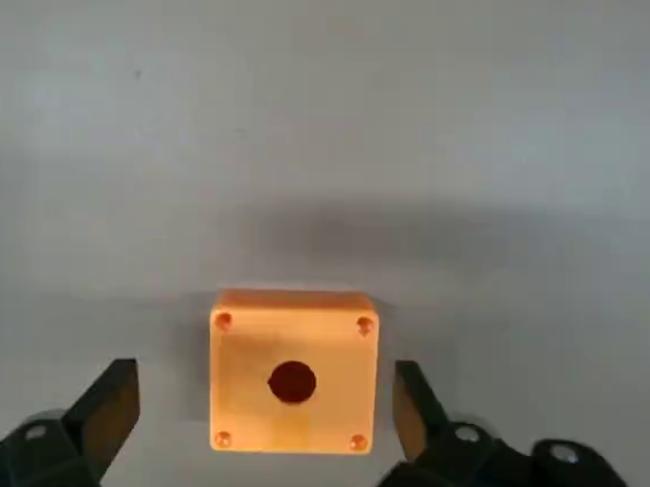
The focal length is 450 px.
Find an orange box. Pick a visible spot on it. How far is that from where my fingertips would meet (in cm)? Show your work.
Where the fingertips would meet: at (268, 368), depth: about 15.6 cm
Orange box: at (294, 352), depth: about 20.4 cm
Forward = object depth - fingertip depth = 20.4 - 15.6 = 4.8 cm
Right of the fingertips: about 0.9 cm
Down from the fingertips: about 0.8 cm
Distance = sqrt(forward^2 + right^2 + down^2) = sqrt(4.8^2 + 0.9^2 + 0.8^2) = 4.9 cm
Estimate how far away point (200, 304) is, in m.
0.233
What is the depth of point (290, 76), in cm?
22.1
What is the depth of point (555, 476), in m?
0.084
